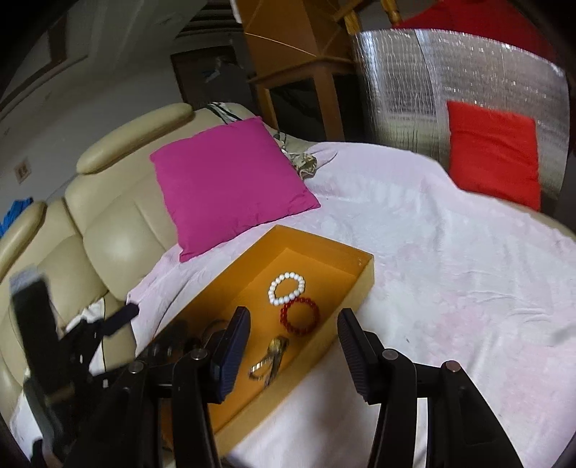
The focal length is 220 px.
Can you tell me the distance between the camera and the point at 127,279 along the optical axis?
51.2cm

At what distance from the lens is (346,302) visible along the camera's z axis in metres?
0.26

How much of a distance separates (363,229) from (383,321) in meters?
0.23

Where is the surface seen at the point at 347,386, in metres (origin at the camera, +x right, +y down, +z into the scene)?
(0.067, 0.158, 0.223)

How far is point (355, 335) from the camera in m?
0.10

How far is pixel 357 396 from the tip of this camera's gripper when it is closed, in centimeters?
17.1

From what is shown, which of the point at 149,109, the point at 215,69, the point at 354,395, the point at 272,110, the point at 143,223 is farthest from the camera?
the point at 215,69

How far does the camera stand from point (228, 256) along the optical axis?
49.7 centimetres

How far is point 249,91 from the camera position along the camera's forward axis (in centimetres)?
337.8

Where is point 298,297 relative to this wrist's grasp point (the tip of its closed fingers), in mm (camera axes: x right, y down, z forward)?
(10, 33, 211)

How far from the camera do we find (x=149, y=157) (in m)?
0.56

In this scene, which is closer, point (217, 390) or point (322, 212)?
point (217, 390)

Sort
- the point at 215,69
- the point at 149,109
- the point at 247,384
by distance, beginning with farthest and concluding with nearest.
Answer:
the point at 215,69, the point at 149,109, the point at 247,384

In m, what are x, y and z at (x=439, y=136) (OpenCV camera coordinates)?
(0.644, -0.509, 0.705)

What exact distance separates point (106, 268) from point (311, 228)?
0.61 meters

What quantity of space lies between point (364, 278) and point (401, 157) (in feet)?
1.62

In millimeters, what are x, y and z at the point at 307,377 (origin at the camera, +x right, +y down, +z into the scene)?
(20, 155, 244)

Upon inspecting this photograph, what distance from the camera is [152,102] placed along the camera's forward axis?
2.73m

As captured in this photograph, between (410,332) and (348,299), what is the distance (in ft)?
0.34

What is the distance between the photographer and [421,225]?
41.0 cm

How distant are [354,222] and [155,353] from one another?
1.461 ft

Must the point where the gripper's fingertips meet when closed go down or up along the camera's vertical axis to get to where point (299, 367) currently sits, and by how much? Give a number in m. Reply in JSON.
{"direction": "down", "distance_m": 0.091}

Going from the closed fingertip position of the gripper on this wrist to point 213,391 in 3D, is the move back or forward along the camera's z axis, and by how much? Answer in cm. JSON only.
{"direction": "back", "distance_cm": 6.3}

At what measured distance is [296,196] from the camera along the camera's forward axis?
563 mm

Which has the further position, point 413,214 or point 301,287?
point 413,214

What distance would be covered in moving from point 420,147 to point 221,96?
4.25m

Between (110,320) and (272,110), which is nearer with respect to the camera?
(110,320)
